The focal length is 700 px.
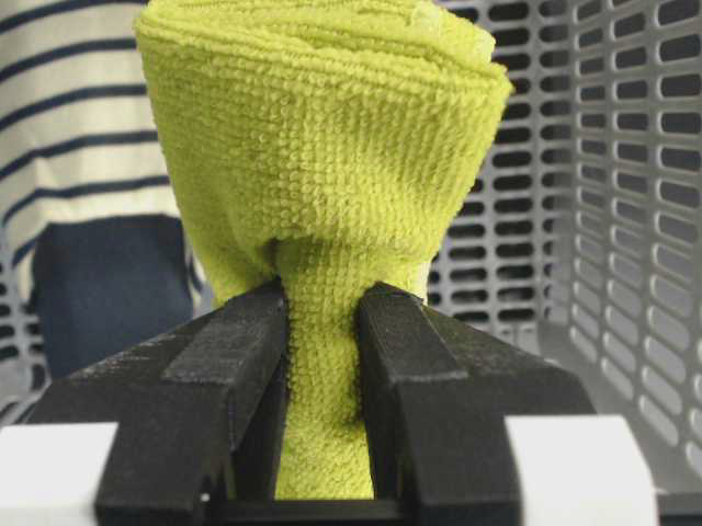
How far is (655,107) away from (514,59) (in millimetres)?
128

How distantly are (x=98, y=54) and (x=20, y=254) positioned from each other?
100mm

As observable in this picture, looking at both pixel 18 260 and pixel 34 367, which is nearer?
pixel 18 260

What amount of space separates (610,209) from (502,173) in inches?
3.18

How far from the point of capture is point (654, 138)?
0.321 metres

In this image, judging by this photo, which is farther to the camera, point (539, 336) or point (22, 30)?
point (539, 336)

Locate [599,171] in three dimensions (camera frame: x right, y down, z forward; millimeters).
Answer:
(152, -51, 406)

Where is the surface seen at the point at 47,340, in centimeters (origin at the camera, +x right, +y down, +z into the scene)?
(-14.9, 4.2, 35.7)

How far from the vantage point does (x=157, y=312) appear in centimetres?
35.3

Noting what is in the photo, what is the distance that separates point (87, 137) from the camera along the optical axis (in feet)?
0.986

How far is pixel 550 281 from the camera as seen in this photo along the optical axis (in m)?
0.460

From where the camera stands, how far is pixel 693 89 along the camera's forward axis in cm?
39.0

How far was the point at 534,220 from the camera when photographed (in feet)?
1.462

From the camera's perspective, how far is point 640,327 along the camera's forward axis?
1.155 ft

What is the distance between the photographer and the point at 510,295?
47.3cm

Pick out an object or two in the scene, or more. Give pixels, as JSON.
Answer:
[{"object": "yellow cloth", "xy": [319, 144]}]

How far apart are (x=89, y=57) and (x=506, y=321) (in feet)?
1.023
